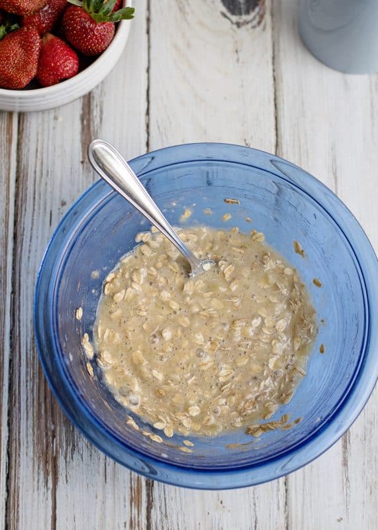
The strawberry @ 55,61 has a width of 3.2 cm.
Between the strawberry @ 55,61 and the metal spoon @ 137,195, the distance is 12.7 cm.
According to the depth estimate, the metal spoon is 64.0 cm from the camera.
